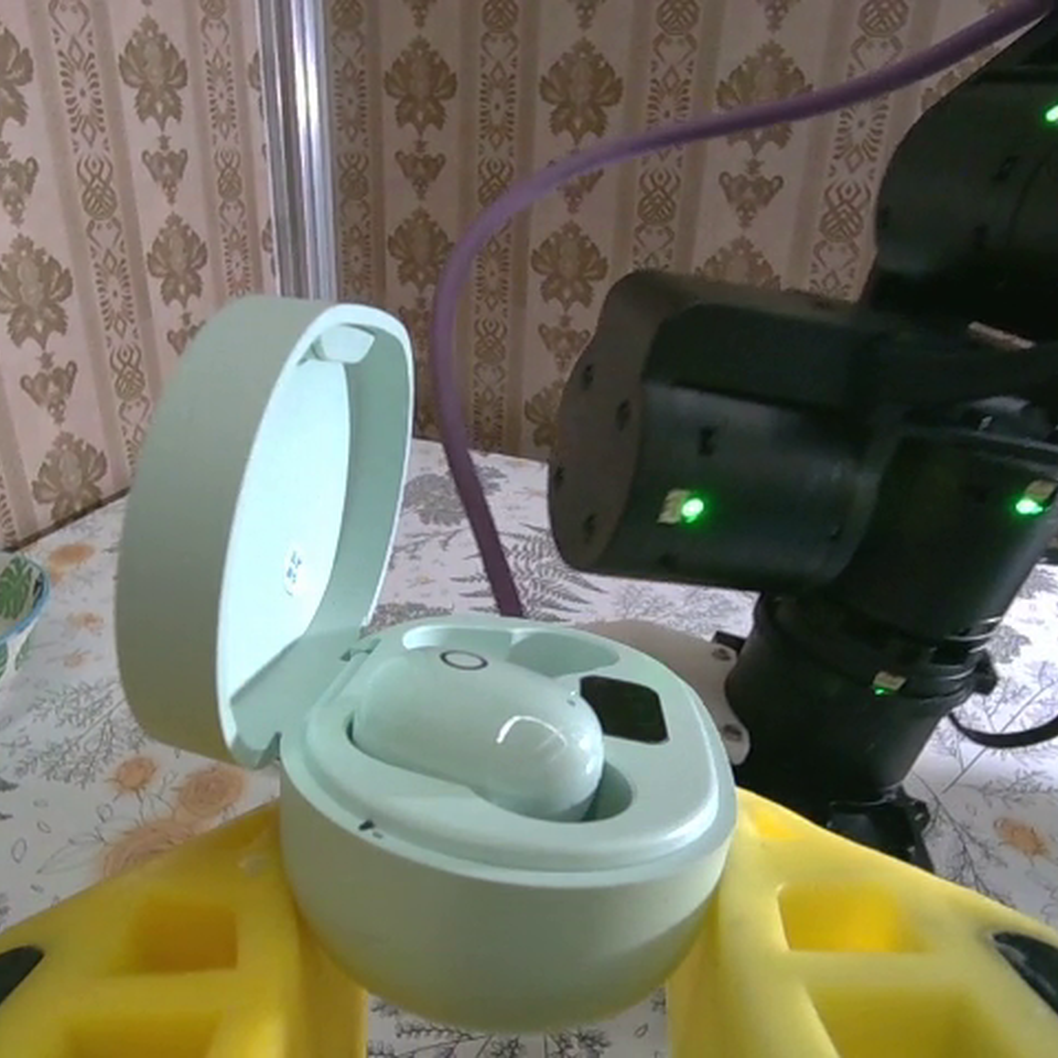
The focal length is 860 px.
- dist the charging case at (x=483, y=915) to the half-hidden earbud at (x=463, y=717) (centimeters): 1.8
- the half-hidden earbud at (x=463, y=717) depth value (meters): 0.080
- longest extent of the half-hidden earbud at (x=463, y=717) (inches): 1.0
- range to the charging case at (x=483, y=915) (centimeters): 6.8
